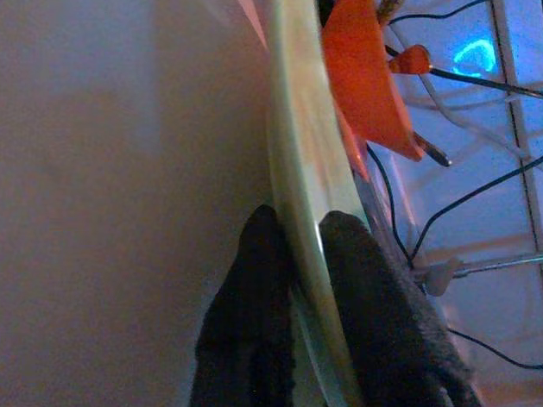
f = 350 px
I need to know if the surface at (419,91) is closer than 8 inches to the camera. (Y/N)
N
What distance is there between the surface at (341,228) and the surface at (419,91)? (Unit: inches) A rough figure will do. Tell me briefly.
Approximately 17 inches.
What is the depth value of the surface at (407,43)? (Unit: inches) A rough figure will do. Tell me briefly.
I'd estimate 17 inches.
